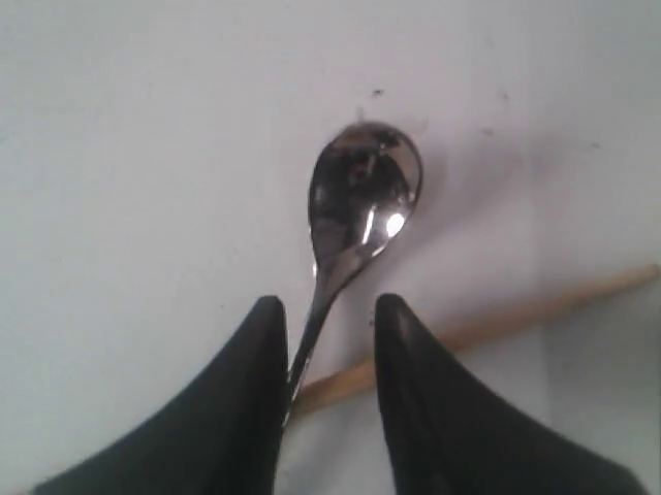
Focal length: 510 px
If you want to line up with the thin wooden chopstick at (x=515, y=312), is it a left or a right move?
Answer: Should be right.
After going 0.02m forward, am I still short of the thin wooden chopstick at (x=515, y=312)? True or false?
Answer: true
